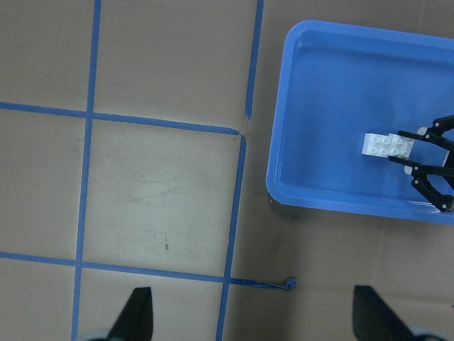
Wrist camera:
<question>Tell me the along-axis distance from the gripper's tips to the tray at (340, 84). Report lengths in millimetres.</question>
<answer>355 millimetres in the pointing direction.</answer>
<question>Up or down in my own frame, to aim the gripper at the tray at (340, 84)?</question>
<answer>It's up in the gripper's frame.</answer>
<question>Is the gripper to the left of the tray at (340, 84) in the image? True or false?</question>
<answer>True.</answer>
